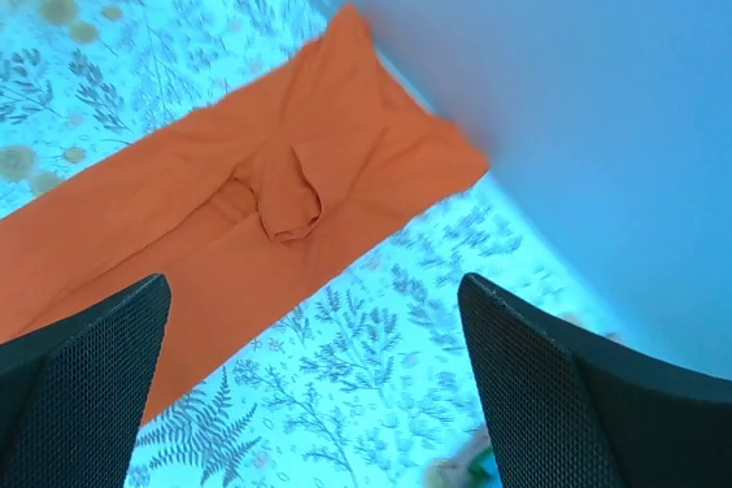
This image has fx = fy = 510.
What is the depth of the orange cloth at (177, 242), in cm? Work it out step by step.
Physical span ≈ 22.2 cm
Edges: (122, 150), (241, 346)
Span in pixels = √((241 - 122)² + (346 - 150)²) = 229 px
Distance = focal length × physical span / span in pixels = 510 × 22.2 / 229 = 49.4 cm
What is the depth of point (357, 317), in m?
0.49
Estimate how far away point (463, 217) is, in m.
0.54
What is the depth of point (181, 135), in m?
0.51
